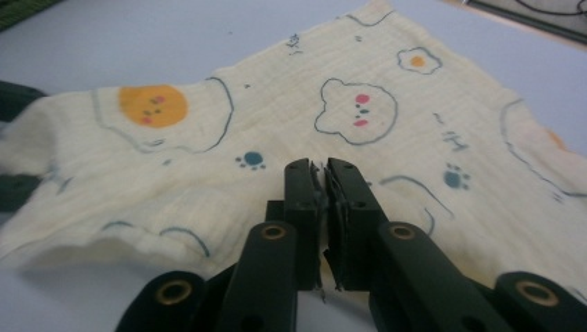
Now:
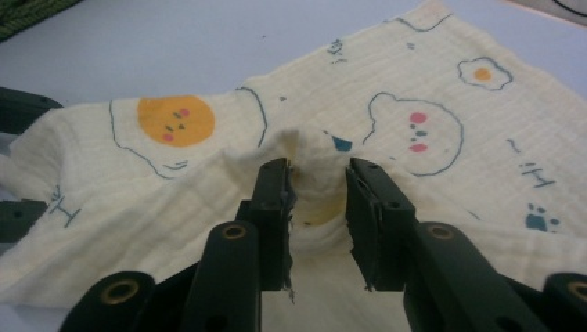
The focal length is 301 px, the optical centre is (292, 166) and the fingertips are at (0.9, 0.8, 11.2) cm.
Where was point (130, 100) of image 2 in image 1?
[111, 88]
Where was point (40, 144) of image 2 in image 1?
[33, 127]
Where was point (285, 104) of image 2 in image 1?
[249, 90]
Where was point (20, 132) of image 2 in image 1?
[9, 119]
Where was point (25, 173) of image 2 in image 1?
[19, 154]
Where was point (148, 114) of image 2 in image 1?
[128, 100]
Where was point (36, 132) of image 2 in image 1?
[27, 117]
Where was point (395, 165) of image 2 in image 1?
[341, 138]
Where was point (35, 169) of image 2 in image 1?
[28, 150]
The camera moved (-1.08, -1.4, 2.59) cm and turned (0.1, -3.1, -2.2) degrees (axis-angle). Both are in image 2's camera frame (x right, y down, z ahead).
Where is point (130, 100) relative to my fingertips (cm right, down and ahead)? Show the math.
Match in image 1: (111, 88)
Lens distortion: small
Without the rotation = (111, 88) rotated by (-0.1, 3.1, 2.2) degrees = (136, 85)
Disparity in y = 85 - 100 = -15 px
Pixels from centre = 85 - 166 = -81 px
Depth = (focal length * move down - pixels from centre * move ahead) / disparity = (301 * (-1.4) - (-81) * 2.59) / (-15) = (-421.4 - (-209.79)) / (-15) = -211.61 / (-15) = 14.1 cm
Right of the camera = (x - centre x) * depth / focal length = (130 - 292) * 14.1 / 301 = -7.6 cm
Down from the camera = (y - centre y) * depth / focal length = (100 - 166) * 14.1 / 301 = -3.1 cm
From the fingertips = (right, down, depth) - fingertips = (-7.6, -3.1, 14.1) - (0.9, 0.8, 11.2) = (-8.5, -3.9, 2.9) cm
If I closed now, would that point be between the fingertips? no
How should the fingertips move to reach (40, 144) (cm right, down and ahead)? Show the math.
Match in image 1: (33, 127)
Lens distortion: small
Without the rotation = (33, 127) rotated by (-0.1, 3.1, 2.2) degrees = (62, 120)
Disparity in y = 120 - 144 = -24 px
Pixels from centre = 120 - 166 = -46 px
Depth = (focal length * move down - pixels from centre * move ahead) / disparity = (301 * (-1.4) - (-46) * 2.59) / (-24) = (-421.4 - (-119.14)) / (-24) = -302.26 / (-24) = 12.6 cm
Right of the camera = (x - centre x) * depth / focal length = (40 - 292) * 12.6 / 301 = -10.5 cm
Down from the camera = (y - centre y) * depth / focal length = (144 - 166) * 12.6 / 301 = -0.9 cm
From the fingertips = (right, down, depth) - fingertips = (-10.5, -0.9, 12.6) - (0.9, 0.8, 11.2) = (-11.4, -1.7, 1.4) cm
If I closed now, would that point be between the fingertips? no
